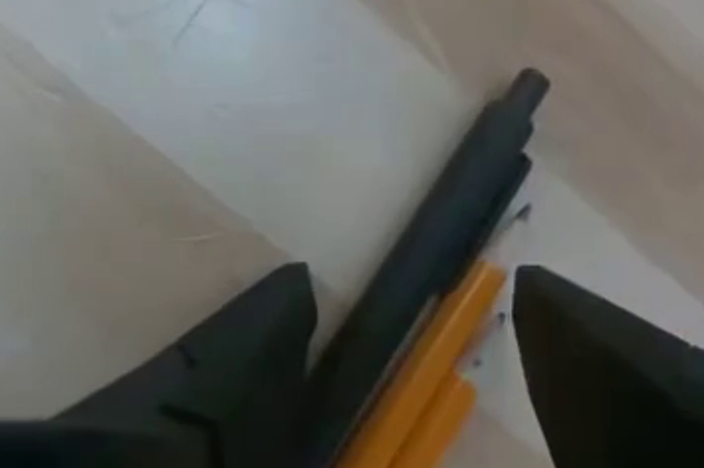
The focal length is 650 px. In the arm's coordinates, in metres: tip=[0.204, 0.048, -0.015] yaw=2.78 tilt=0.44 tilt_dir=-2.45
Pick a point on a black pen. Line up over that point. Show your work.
Black pen: pixel (453, 225)
Where the gripper would land: (409, 287)
Gap right in the image ≈ 0.008 m
Gap up in the image ≈ 0.010 m
Image right, in the arm's axes = (cos(yaw), sin(yaw)) = (cos(2.78), sin(2.78)) = (-0.935, 0.354)
Image up, in the arm's axes = (-sin(yaw), cos(yaw)) = (-0.354, -0.935)
Move = gap right * image right + gap up * image up = 0.008 * (-0.935, 0.354) + 0.010 * (-0.354, -0.935) = (-0.011, -0.007) m
Goal = tip + move = (0.204, 0.048) + (-0.011, -0.007) = (0.193, 0.041) m
Distance to move = sqrt((-0.011)^2 + (-0.007)^2) = 0.013 m
Lined up before the move (within 0.02 m)? 0.013 < 0.02, so yes
